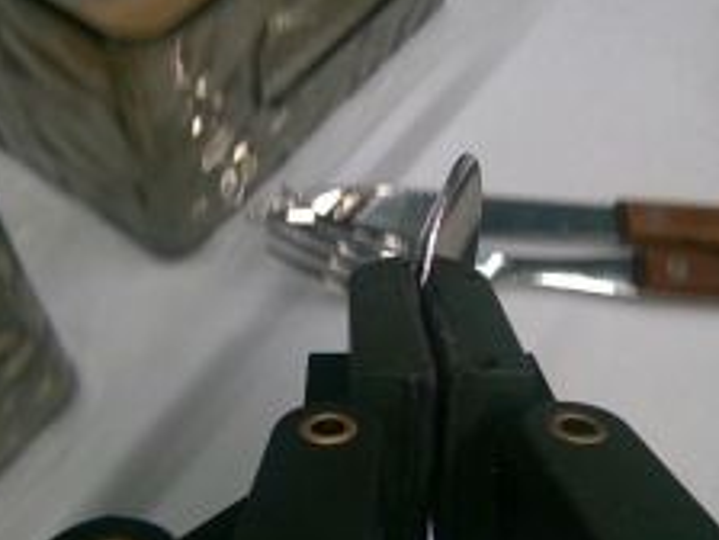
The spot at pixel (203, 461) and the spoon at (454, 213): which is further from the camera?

the spot at pixel (203, 461)

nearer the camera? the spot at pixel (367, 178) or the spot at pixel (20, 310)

the spot at pixel (20, 310)

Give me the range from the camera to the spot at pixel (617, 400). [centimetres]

18.5 centimeters

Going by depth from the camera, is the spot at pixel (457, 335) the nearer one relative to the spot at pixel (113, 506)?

yes

